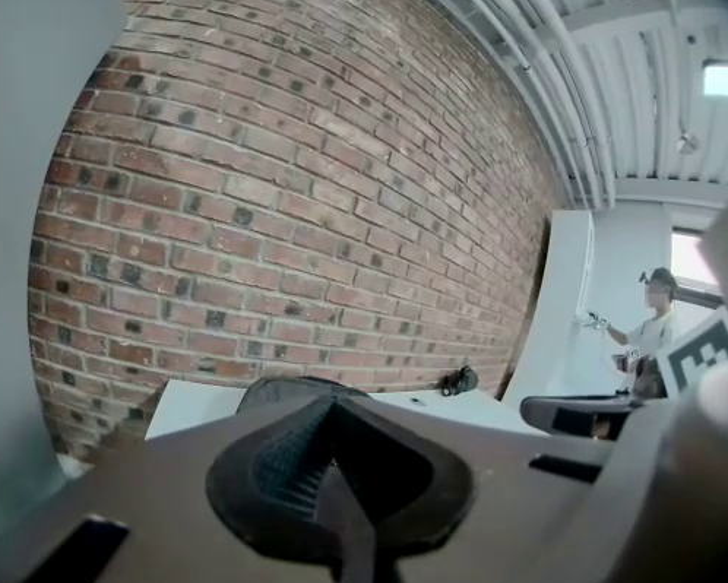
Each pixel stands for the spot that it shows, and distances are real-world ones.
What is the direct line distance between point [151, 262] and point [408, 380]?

87.5 centimetres

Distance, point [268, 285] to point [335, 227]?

21.8 centimetres

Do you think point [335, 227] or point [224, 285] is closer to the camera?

point [224, 285]

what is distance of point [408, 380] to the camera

81.7 centimetres

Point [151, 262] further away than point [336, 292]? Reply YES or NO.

NO

